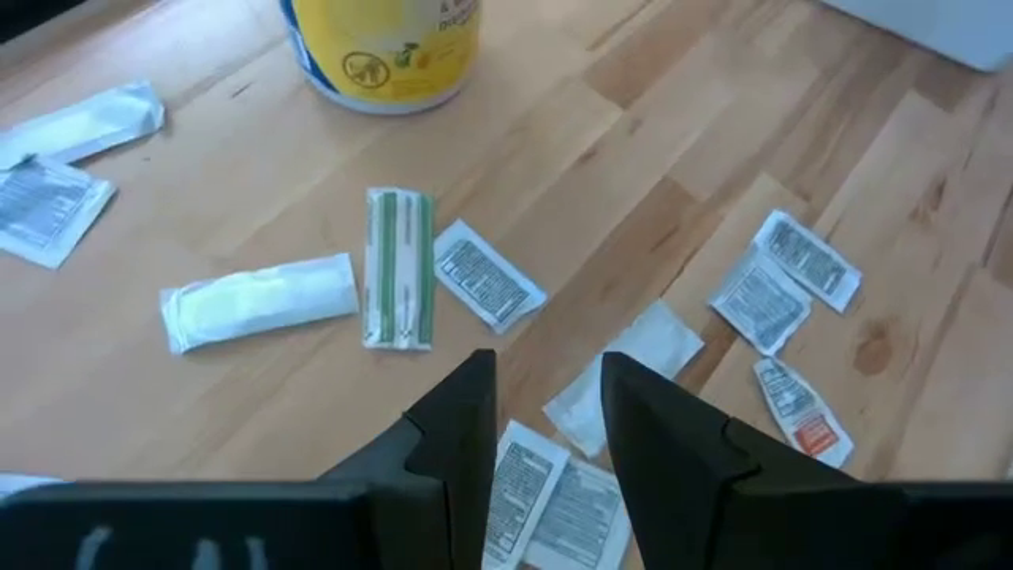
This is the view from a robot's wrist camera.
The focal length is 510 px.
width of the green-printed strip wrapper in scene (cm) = 3.4
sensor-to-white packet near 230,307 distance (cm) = 24.7
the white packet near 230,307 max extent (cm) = 8.9
